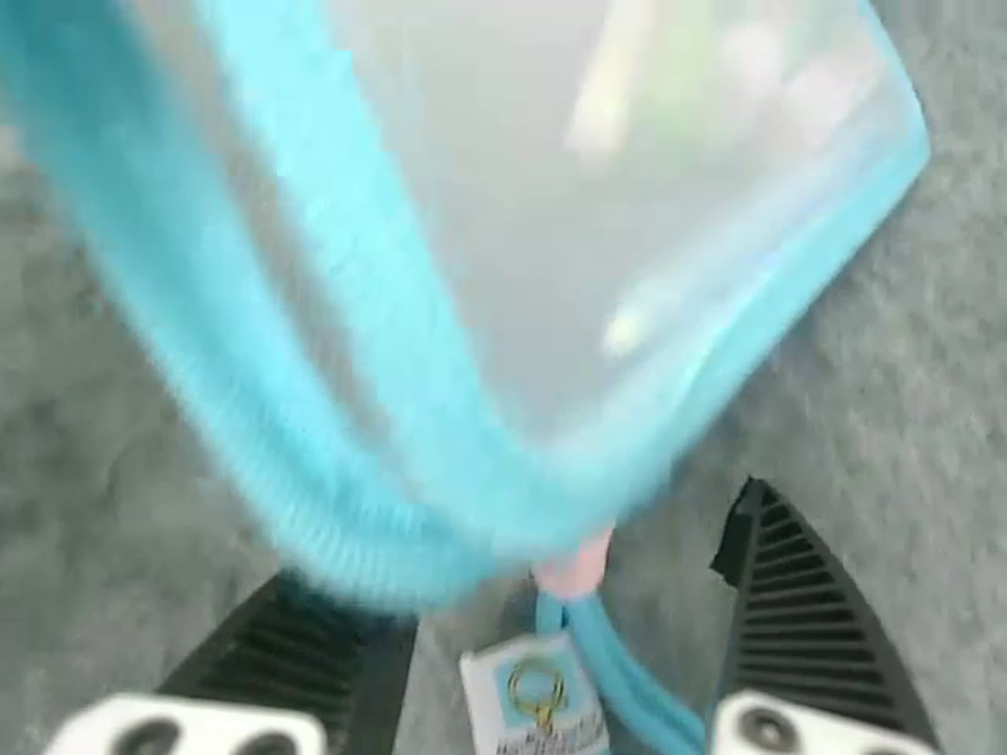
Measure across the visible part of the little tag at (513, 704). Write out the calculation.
Physical size ≈ 2.9 cm
Endpoints: (469, 713), (593, 690)
Size in pixels = sqrt((593 - 469)^2 + (713 - 690)^2) = 126 px
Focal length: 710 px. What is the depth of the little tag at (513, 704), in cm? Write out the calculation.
Depth = focal length * physical size / size in pixels = 710 * 2.9 / 126 = 16.3 cm
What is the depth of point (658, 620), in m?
0.173
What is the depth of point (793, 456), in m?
0.188
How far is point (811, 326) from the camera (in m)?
0.198
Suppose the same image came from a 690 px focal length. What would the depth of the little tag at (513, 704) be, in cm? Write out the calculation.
Depth = focal length * physical size / size in pixels = 690 * 2.9 / 126 = 15.9 cm
